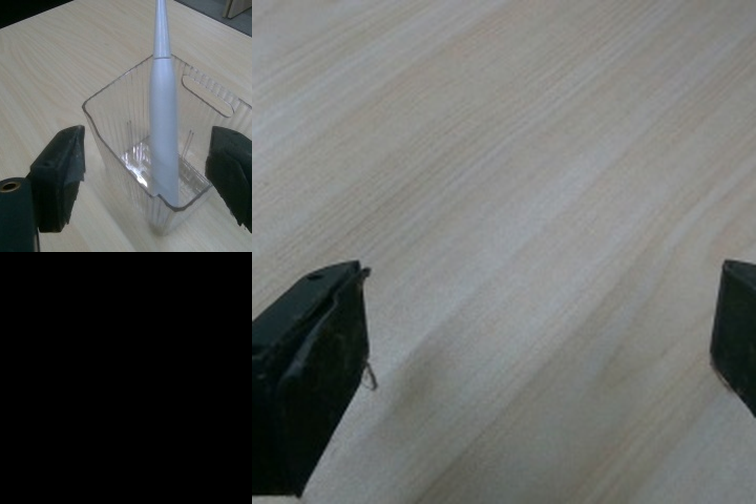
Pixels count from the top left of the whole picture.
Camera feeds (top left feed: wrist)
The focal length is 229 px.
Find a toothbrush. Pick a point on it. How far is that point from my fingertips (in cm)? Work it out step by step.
Where the fingertips would meet: at (143, 139), depth ~ 11.2 cm
Toothbrush: at (164, 126), depth ~ 19.0 cm
Ahead = object depth - fingertip depth = 19.0 - 11.2 = 7.8 cm
Right of the fingertips ~ 2.3 cm
Down from the fingertips ~ -0.6 cm
Distance = sqrt(ahead**2 + right**2 + down**2) = sqrt(7.8**2 + 2.3**2 + (-0.6)**2) = 8.2 cm
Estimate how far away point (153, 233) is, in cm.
22.1
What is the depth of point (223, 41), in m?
0.391
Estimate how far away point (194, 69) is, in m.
0.184
